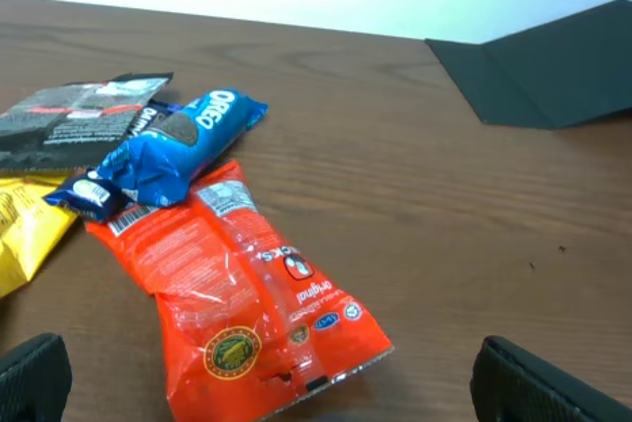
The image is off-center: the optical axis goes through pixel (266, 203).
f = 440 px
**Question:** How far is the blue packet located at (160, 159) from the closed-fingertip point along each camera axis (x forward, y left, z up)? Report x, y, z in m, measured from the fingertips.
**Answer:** (0.156, 0.060, 0.058)

